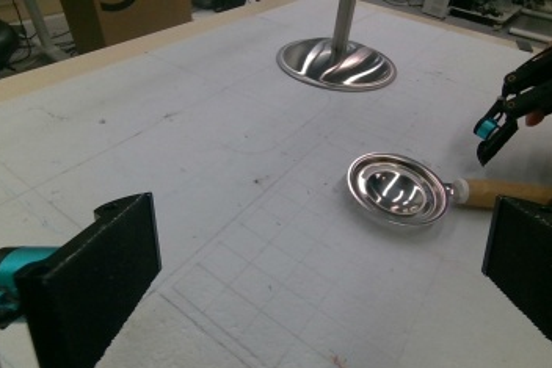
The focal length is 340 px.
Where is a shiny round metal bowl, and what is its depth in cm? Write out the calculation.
Position in the image: (395, 188)
Endpoints: (346, 179), (448, 200)
Apparent size = √((448 - 346)² + (200 - 179)²) = 104 px
Real size ≈ 7.5 cm
Distance from the camera = focal length × real size / apparent size = 340 × 7.5 / 104 = 24.5 cm
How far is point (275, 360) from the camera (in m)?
0.161
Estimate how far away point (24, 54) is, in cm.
162.4
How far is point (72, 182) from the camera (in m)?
0.239
